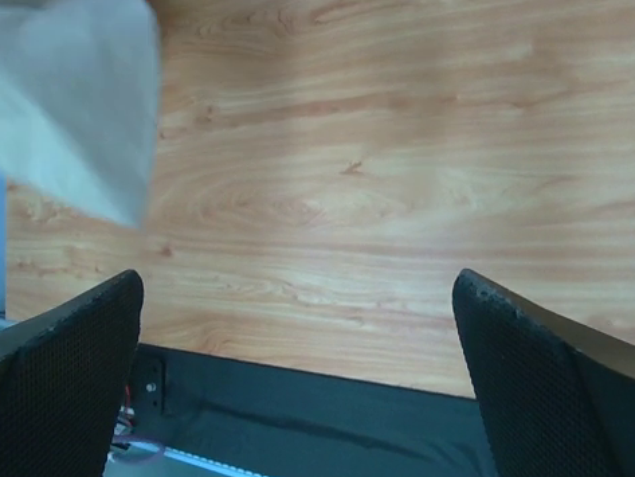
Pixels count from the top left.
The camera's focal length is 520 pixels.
Operator: For this image, is point (371, 214) less than 10 inches away from the camera? True or false?
Robot: false
Operator: What depth does the camera see point (83, 231) at, in inches? Just the number.
Robot: 27.6
Operator: what is distance of point (377, 118) to the camera
[inches] Just the number.
Robot: 19.2
Operator: How much farther than point (604, 384) is point (418, 69) from the camera, in inches? Just the number.
Robot: 15.2
Operator: Which is the more distant of point (20, 376) and point (537, 313)?
Robot: point (537, 313)
